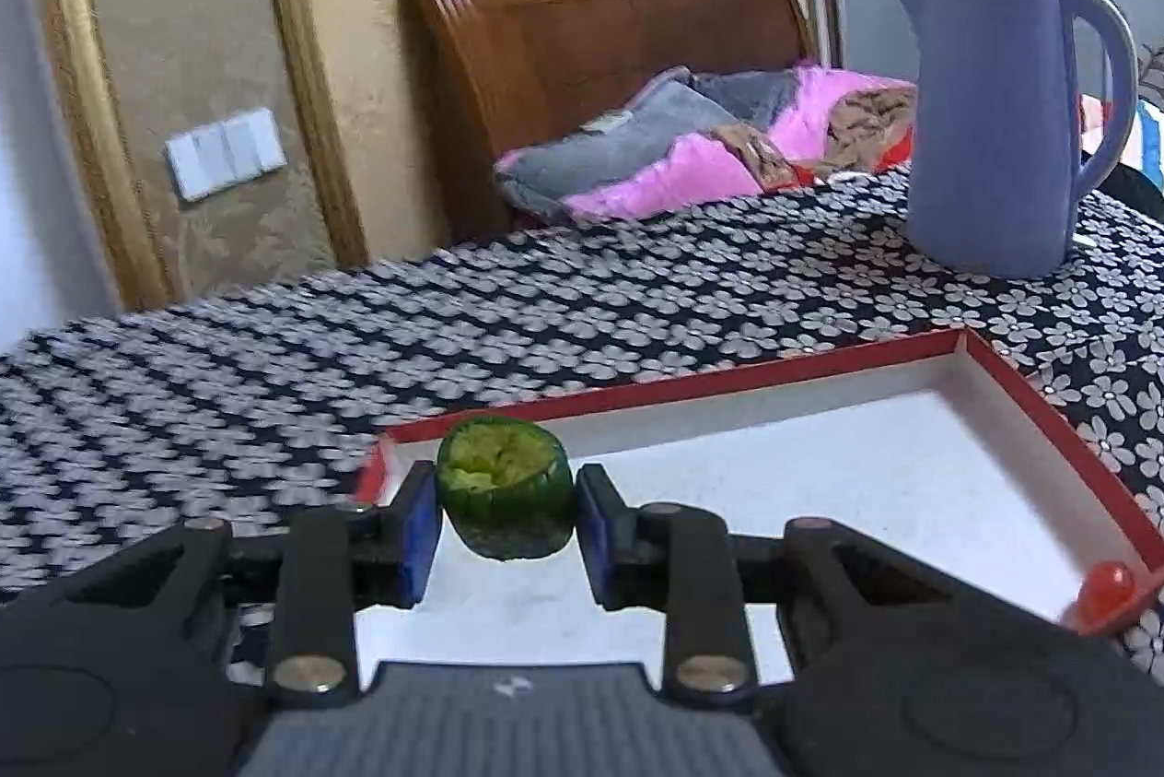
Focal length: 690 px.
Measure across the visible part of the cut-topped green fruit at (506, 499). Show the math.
Real size: about 2.9 cm
Opposite edges: (500, 417), (511, 559)
Size in pixels = sqrt((511 - 500)^2 + (559 - 417)^2) = 142 px
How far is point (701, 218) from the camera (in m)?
0.595
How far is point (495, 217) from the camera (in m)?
1.210
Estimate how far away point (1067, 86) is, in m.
0.368
